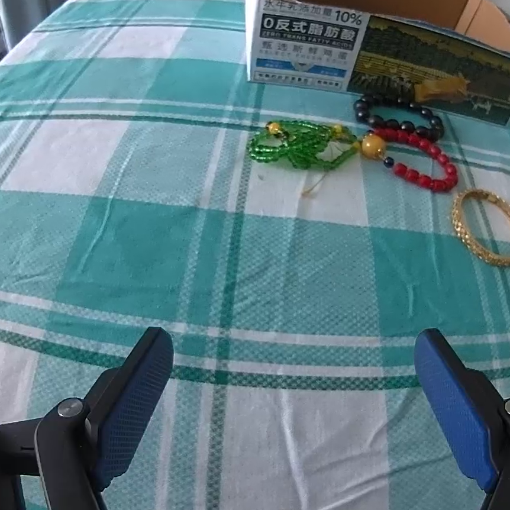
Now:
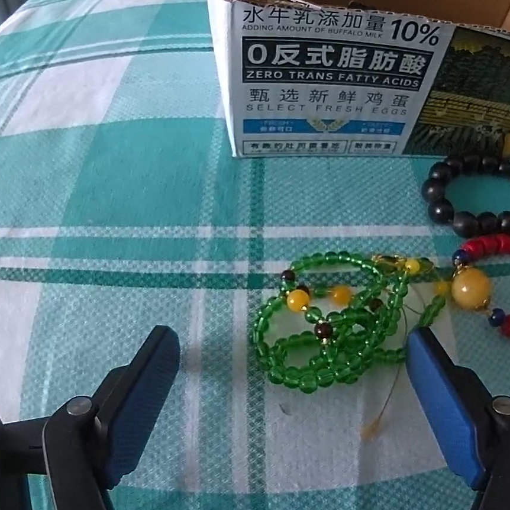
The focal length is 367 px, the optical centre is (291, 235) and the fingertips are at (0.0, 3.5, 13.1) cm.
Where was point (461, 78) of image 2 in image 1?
[377, 44]
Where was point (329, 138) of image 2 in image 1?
[302, 75]
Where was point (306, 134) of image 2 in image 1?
[290, 70]
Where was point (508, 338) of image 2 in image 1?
[398, 177]
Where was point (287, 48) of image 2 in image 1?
[283, 21]
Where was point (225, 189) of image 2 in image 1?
[242, 92]
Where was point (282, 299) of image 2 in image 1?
[265, 130]
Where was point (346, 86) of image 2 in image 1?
[312, 44]
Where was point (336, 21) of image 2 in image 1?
[308, 9]
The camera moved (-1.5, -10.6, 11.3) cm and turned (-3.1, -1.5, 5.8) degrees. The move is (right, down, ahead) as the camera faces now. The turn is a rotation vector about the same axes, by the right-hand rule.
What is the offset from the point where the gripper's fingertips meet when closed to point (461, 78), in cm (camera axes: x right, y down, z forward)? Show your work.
Same point in image 1: (377, 44)
Lens distortion: too large to triangulate
Depth ~ 13.9 cm
Right of the camera ~ 7.5 cm
Down from the camera ~ -7.0 cm
Offset = (right, down, depth) - fingertips = (7.5, -7.0, 13.9) - (0.0, 3.5, 13.1) = (7.5, -10.5, 0.8) cm
If I closed now, would that point be between the fingertips? no
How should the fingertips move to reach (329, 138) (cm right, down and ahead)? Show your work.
Same point in image 1: (302, 75)
Lens distortion: too large to triangulate
Depth ~ 16.7 cm
Right of the camera ~ 1.8 cm
Down from the camera ~ -4.6 cm
Offset = (right, down, depth) - fingertips = (1.8, -4.6, 16.7) - (0.0, 3.5, 13.1) = (1.8, -8.1, 3.6) cm
If I closed now, would that point be between the fingertips? no
